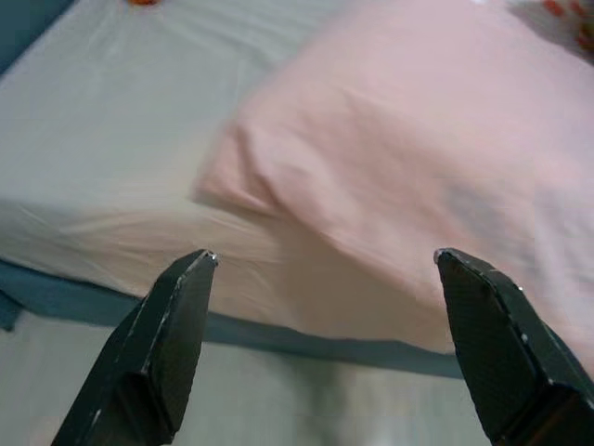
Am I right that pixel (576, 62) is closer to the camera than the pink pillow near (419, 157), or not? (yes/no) no
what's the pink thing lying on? a pale sheet, looks like a bed or mattress
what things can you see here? pink pillow or cloth, pale sheet, gripper fingers, bit of red-spotted fabric
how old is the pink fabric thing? can't tell its age from a photo.
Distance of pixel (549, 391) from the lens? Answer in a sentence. The camera is 2.5 inches from pixel (549, 391).
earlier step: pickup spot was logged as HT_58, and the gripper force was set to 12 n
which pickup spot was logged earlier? HT_58
